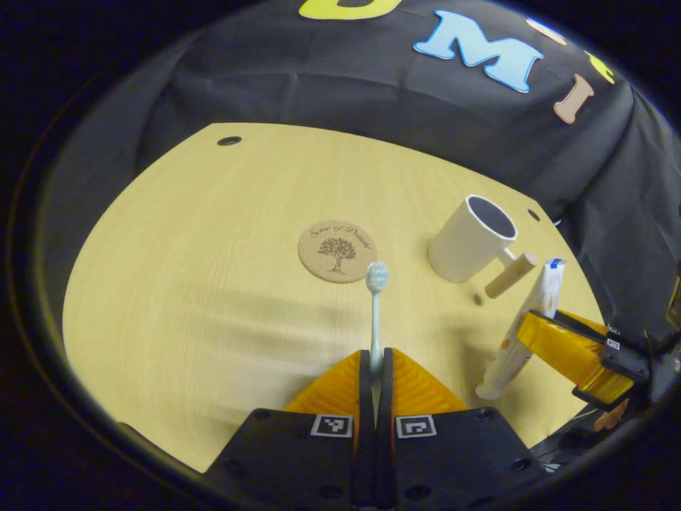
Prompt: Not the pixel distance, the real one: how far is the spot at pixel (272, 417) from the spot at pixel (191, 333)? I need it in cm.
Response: About 17.8 cm.

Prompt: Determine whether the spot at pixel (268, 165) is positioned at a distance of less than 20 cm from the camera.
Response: No.

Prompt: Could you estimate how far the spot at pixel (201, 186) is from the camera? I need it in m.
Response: The camera is 0.320 m from the spot at pixel (201, 186).

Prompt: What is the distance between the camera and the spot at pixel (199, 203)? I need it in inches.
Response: Around 11.6 in.

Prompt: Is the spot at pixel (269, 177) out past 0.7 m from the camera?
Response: No.

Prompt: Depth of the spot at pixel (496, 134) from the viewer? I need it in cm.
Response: Around 49.4 cm.

